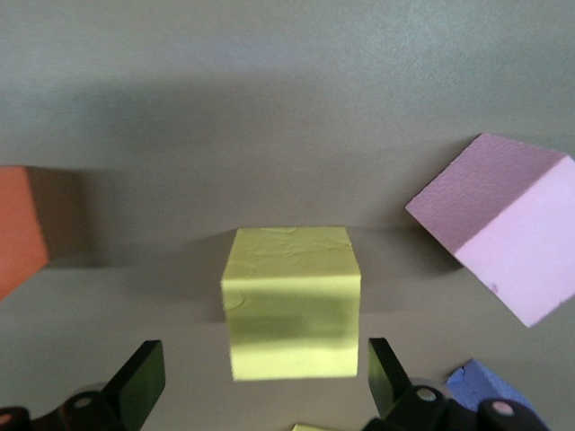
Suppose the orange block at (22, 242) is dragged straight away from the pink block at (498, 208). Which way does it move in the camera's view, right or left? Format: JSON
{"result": "left"}

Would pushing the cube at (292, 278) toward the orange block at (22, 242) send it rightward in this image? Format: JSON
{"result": "no"}

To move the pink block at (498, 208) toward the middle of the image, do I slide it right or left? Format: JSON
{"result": "left"}

